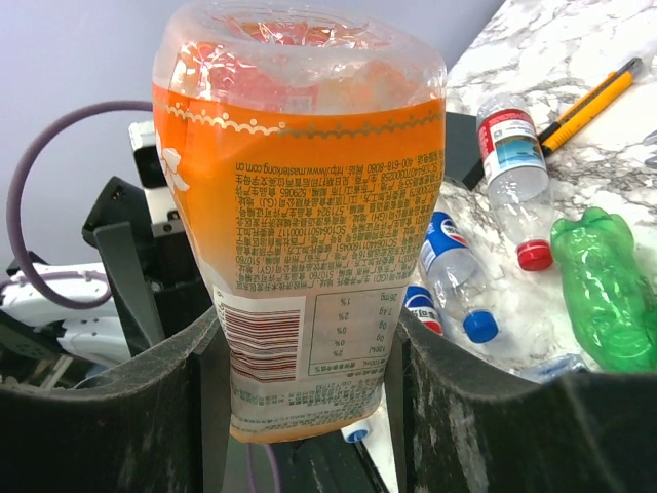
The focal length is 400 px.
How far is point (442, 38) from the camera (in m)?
0.782
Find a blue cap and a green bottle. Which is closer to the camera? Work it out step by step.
Blue cap: at (479, 326), depth ≈ 38.6 cm
Green bottle: at (608, 292), depth ≈ 30.5 cm
Compare the depths: 30.5 < 38.6
Closer: green bottle
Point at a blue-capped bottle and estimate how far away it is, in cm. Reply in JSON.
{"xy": [455, 272], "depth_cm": 44.0}
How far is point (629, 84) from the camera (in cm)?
44.3
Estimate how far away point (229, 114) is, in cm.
6.8
